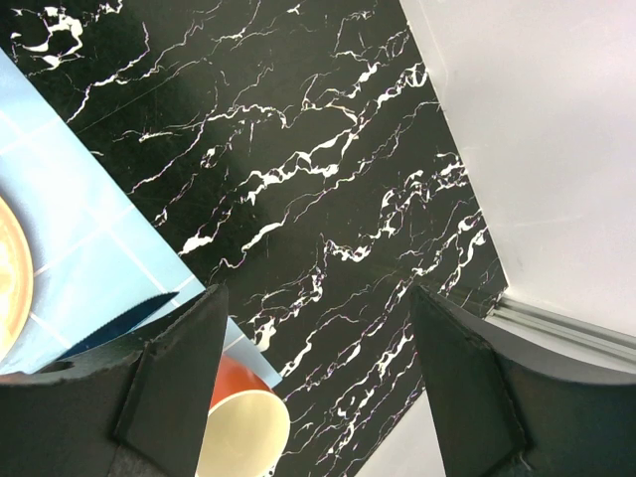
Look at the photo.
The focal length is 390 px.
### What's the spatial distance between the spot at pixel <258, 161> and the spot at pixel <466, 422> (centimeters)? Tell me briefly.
Roughly 32.7 cm in a straight line.

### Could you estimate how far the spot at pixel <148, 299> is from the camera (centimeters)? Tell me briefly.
Depth: 34.3 cm.

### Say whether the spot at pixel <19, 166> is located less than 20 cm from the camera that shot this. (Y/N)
N

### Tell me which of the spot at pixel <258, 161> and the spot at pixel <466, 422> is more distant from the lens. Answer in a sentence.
My answer is the spot at pixel <258, 161>.

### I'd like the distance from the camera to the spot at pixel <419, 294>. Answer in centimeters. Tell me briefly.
13.9 cm, roughly.

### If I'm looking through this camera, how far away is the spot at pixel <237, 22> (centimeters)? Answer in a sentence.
Its depth is about 34.9 cm.

